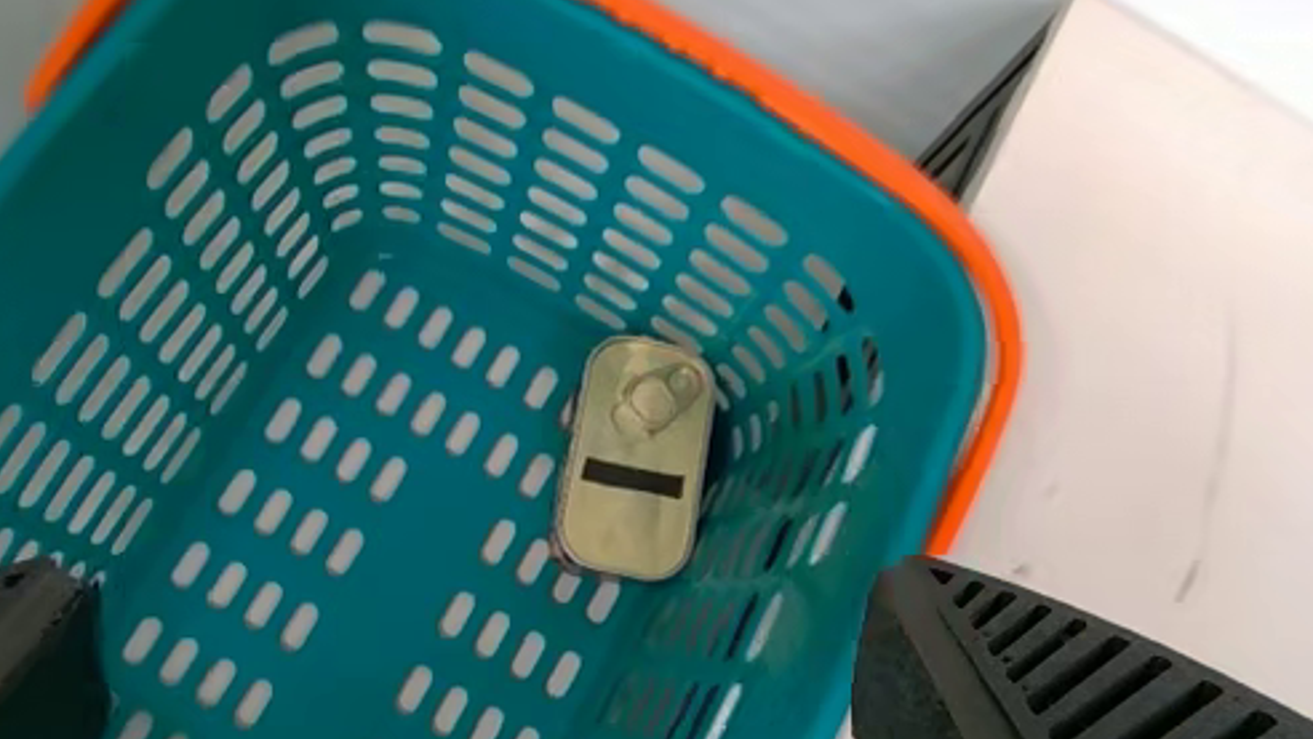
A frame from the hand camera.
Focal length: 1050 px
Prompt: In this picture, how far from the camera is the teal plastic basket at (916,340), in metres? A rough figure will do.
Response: Close to 0.32 metres.

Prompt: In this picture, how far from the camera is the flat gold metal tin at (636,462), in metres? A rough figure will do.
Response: Close to 0.43 metres.

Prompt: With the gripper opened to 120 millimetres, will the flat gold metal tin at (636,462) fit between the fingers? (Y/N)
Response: Y.

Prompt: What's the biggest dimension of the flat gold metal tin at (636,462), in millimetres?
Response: Around 102 millimetres long.

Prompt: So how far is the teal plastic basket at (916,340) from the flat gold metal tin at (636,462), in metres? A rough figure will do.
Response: Estimated: 0.14 metres.

